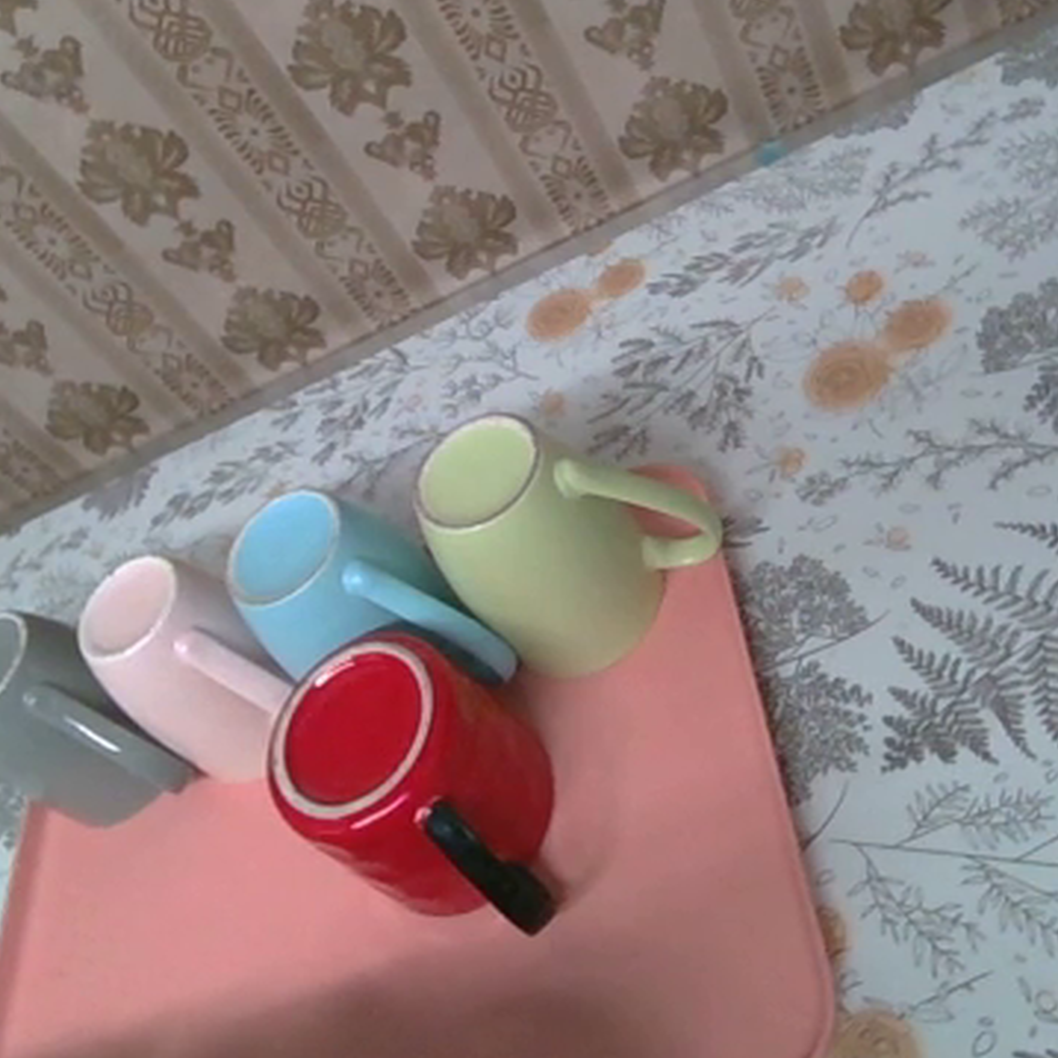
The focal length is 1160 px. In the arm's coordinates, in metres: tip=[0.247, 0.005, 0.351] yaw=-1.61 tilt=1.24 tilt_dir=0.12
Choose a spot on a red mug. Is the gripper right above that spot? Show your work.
Red mug: at (405, 773)
Where the gripper would land: below the picture
Gap right in the picture ≈ -0.170 m
Gap up in the picture ≈ 0.144 m
Picture right, in the arm's axes = (cos(yaw), sin(yaw)) = (cos(-1.61), sin(-1.61)) = (-0.039, -0.999)
Picture up, in the arm's axes = (-sin(yaw), cos(yaw)) = (0.999, -0.039)
Move = gap right × picture right + gap up × picture up = -0.170 × (-0.039, -0.999) + 0.144 × (0.999, -0.039) = (0.150, 0.164) m
Goal = tip + move = (0.247, 0.005) + (0.150, 0.164) = (0.397, 0.169) m
Length of the move = √(0.150² + 0.164²) = 0.222 m
Lined up (within 0.02 m)? 0.222 ≥ 0.02, so no
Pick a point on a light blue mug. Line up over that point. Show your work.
Light blue mug: at (322, 573)
Where the gripper would land: below the picture
Gap right in the picture ≈ -0.204 m
Gap up in the picture ≈ 0.229 m
Picture right, in the arm's axes = (cos(yaw), sin(yaw)) = (cos(-1.61), sin(-1.61)) = (-0.039, -0.999)
Picture up, in the arm's axes = (-sin(yaw), cos(yaw)) = (0.999, -0.039)
Move = gap right × picture right + gap up × picture up = -0.204 × (-0.039, -0.999) + 0.229 × (0.999, -0.039) = (0.237, 0.195) m
Goal = tip + move = (0.247, 0.005) + (0.237, 0.195) = (0.484, 0.200) m
Length of the move = √(0.237² + 0.195²) = 0.307 m
Lined up to begin with (within 0.02 m)? 0.307 ≥ 0.02, so no
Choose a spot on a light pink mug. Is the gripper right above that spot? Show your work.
Light pink mug: at (169, 649)
Where the gripper would land: below the picture
Gap right in the picture ≈ -0.286 m
Gap up in the picture ≈ 0.220 m
Picture right, in the arm's axes = (cos(yaw), sin(yaw)) = (cos(-1.61), sin(-1.61)) = (-0.039, -0.999)
Picture up, in the arm's axes = (-sin(yaw), cos(yaw)) = (0.999, -0.039)
Move = gap right × picture right + gap up × picture up = -0.286 × (-0.039, -0.999) + 0.220 × (0.999, -0.039) = (0.231, 0.277) m
Goal = tip + move = (0.247, 0.005) + (0.231, 0.277) = (0.478, 0.282) m
Length of the move = √(0.231² + 0.277²) = 0.361 m
Lined up (within 0.02 m)? 0.361 ≥ 0.02, so no
